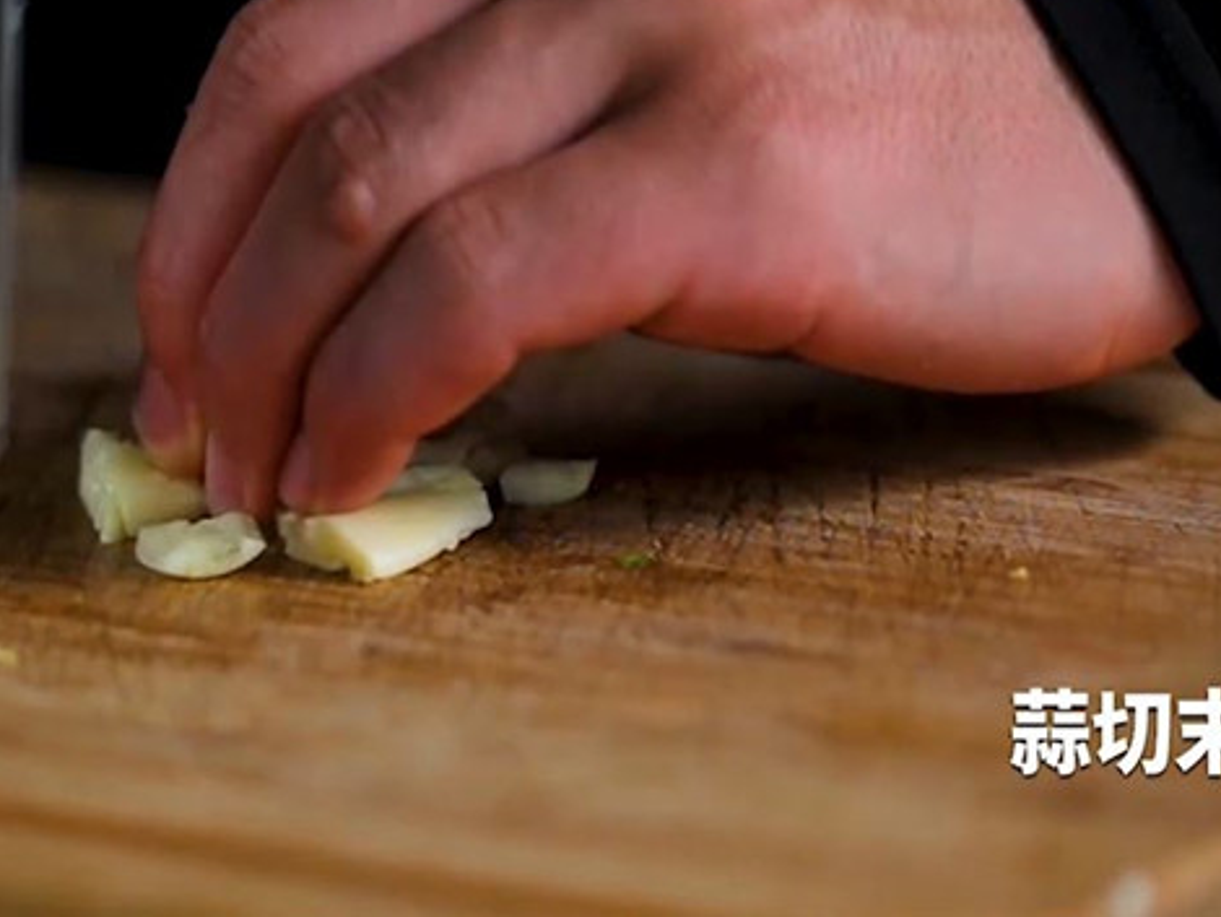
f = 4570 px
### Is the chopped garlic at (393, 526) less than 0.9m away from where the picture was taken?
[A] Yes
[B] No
[A] Yes

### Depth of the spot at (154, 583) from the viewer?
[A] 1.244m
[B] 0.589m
[B] 0.589m

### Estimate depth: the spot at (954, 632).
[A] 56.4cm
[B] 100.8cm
[A] 56.4cm

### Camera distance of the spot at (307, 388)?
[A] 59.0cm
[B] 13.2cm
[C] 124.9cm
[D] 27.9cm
[A] 59.0cm

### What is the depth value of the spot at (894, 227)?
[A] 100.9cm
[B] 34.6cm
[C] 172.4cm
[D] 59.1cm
[D] 59.1cm

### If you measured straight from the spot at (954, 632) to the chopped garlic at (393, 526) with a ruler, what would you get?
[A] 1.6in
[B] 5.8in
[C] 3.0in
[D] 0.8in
[C] 3.0in

